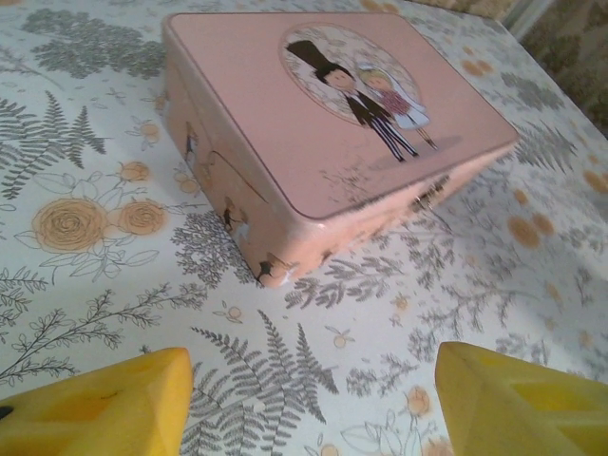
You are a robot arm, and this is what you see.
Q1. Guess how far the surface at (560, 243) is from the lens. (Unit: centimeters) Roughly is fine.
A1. I'd say 40 cm.

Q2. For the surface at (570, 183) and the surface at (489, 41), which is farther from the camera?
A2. I think the surface at (489, 41).

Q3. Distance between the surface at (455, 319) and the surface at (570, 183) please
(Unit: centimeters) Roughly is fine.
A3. They're about 32 cm apart.

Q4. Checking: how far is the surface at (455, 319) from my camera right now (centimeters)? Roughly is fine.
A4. Close to 29 cm.

